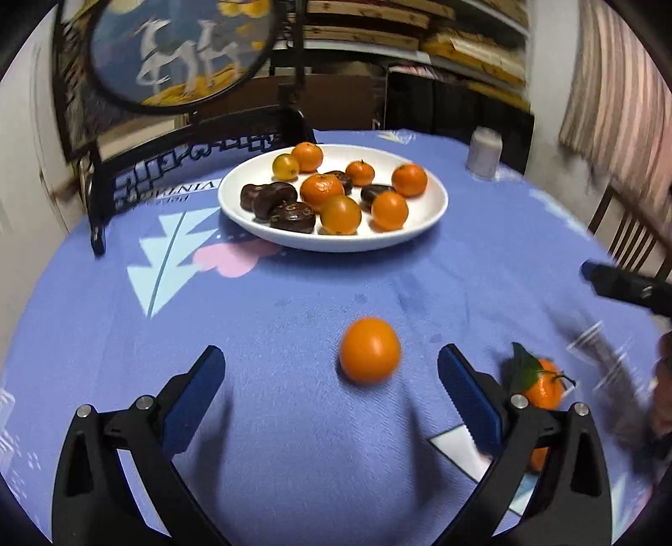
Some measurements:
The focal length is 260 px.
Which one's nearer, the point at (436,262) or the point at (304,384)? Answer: Depth-wise, of the point at (436,262) and the point at (304,384), the nearer is the point at (304,384).
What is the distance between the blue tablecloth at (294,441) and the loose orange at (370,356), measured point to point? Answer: From the blue tablecloth at (294,441) to the loose orange at (370,356) it is 6.4 centimeters.
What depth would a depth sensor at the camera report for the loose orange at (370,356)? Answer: The loose orange at (370,356) sits 12.7 centimeters from the camera.
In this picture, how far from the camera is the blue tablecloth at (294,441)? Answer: The blue tablecloth at (294,441) lies at roughly 11.8 centimeters from the camera.
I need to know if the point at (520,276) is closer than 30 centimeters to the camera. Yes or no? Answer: Yes.
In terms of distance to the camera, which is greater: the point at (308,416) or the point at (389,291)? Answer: Between the point at (308,416) and the point at (389,291), the greater distance from the camera belongs to the point at (389,291).
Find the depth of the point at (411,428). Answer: The estimated depth of the point at (411,428) from the camera is 12.4 centimeters.
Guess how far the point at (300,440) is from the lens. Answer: In camera coordinates, the point at (300,440) has a depth of 11.9 centimeters.
